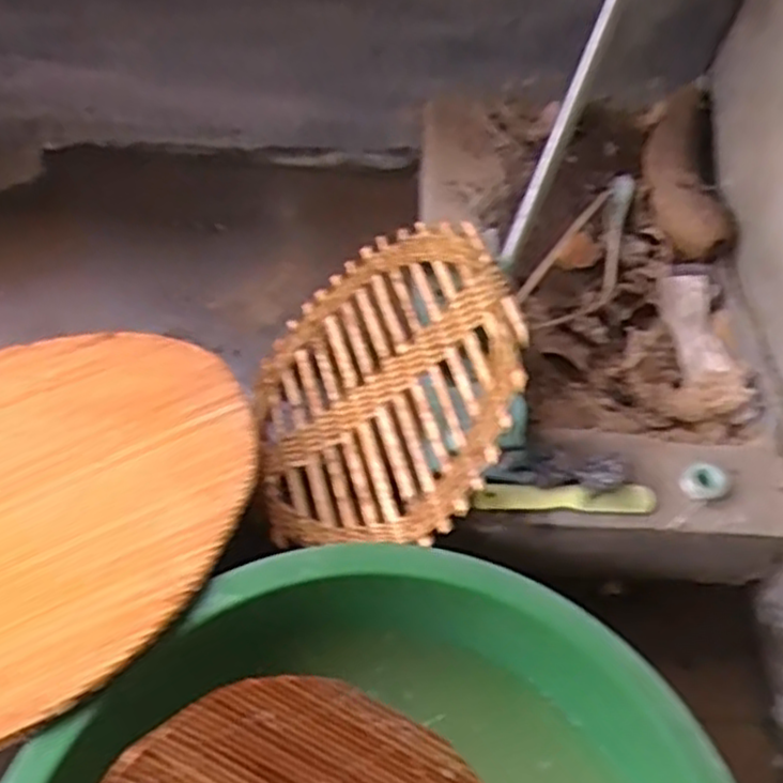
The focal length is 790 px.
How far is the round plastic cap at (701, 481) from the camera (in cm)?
95.0
